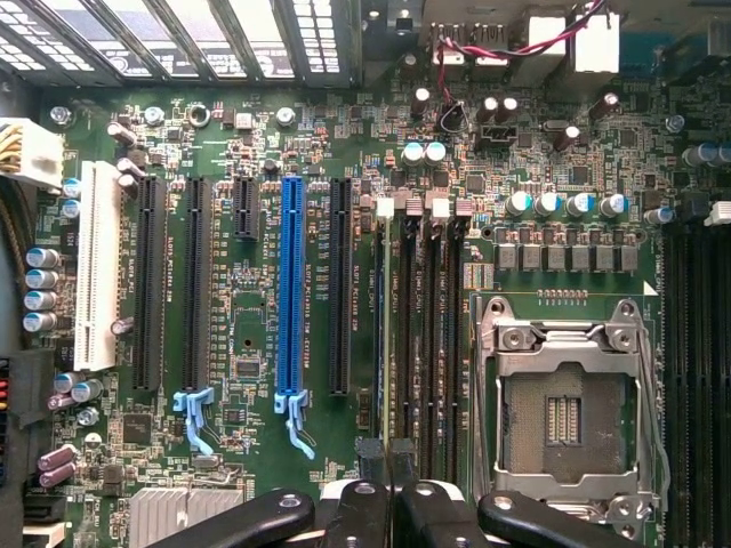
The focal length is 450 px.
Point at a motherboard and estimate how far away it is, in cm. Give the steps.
Position in the image: (282, 279)
Endpoints: (33, 311), (692, 308)
Size in pixels = sqrt((692 - 33)^2 + (311 - 308)^2) = 659 px
Physical size: about 28.7 cm
Depth = focal length * physical size / size in pixels = 450 * 28.7 / 659 = 19.6 cm
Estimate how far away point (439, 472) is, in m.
0.191
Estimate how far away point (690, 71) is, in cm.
18.9
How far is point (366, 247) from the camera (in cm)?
19.8
